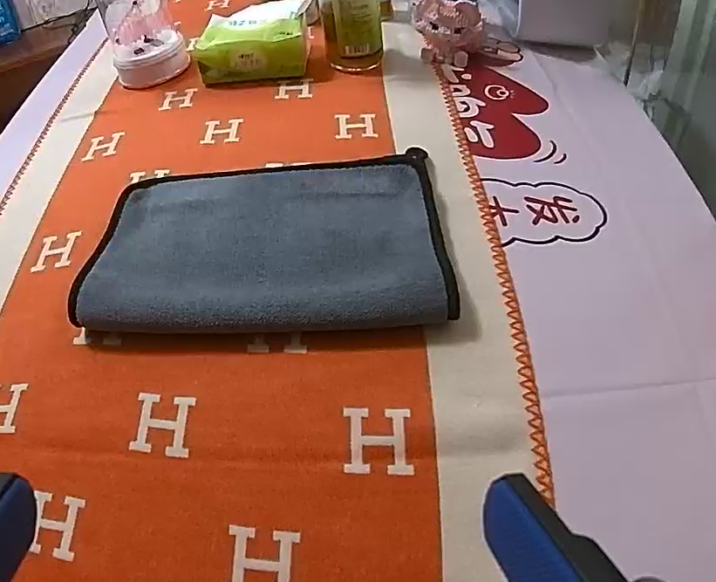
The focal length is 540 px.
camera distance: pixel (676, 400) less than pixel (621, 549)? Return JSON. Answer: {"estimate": false}
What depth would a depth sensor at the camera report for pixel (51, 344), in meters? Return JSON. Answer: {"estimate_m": 0.396}
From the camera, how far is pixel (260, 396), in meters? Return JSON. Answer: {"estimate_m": 0.363}
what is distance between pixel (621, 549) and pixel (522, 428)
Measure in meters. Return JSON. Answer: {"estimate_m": 0.109}
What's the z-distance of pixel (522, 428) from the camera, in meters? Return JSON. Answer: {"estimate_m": 0.342}
